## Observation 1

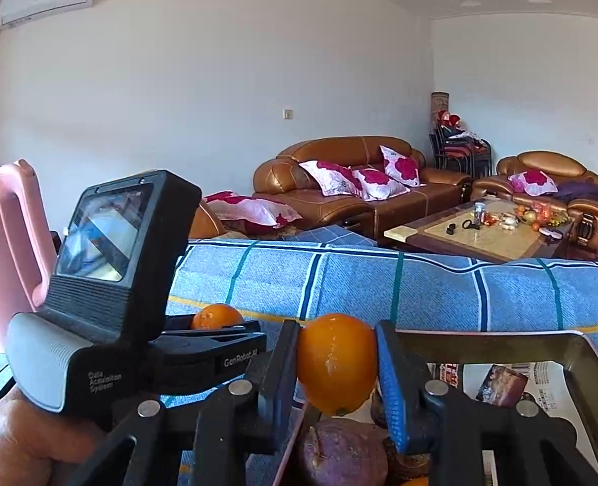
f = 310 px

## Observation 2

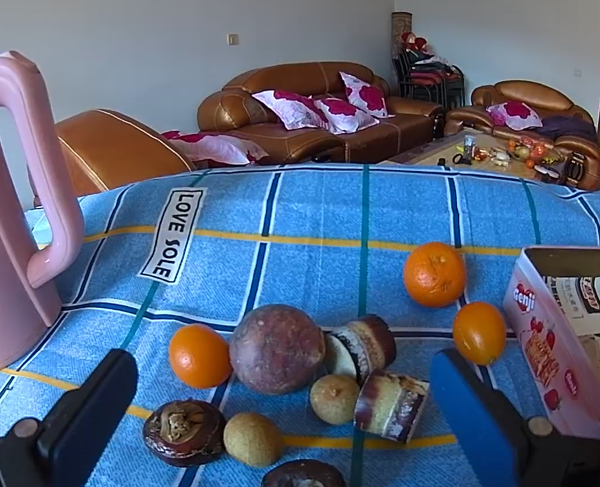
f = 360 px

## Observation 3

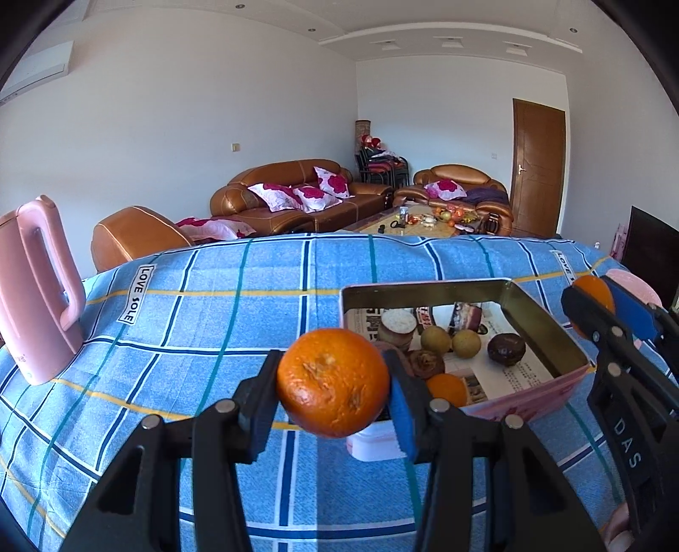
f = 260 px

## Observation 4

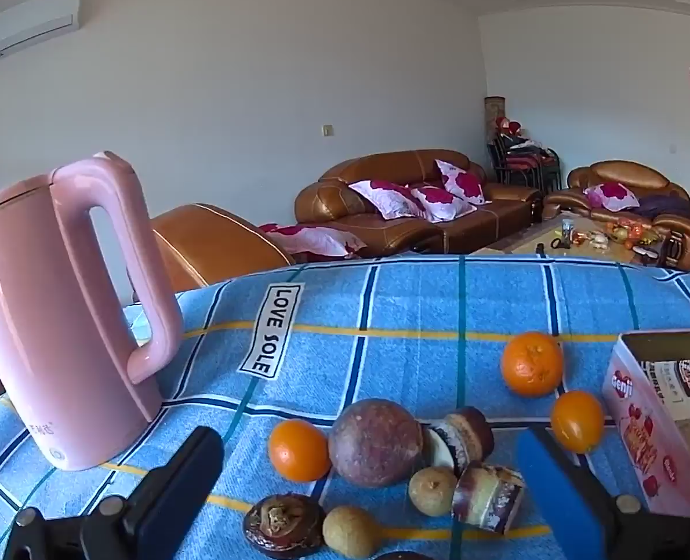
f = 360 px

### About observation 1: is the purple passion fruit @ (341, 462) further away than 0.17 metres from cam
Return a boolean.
False

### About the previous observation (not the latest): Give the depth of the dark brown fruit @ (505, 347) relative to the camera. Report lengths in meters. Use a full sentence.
The z-distance from the camera to the dark brown fruit @ (505, 347) is 0.187 metres.

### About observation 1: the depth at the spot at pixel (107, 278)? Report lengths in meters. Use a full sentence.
The camera sees the spot at pixel (107, 278) at a depth of 0.100 metres.

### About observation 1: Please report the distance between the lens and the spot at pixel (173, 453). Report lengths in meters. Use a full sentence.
Relative to the camera, the spot at pixel (173, 453) sits at a depth of 0.061 metres.

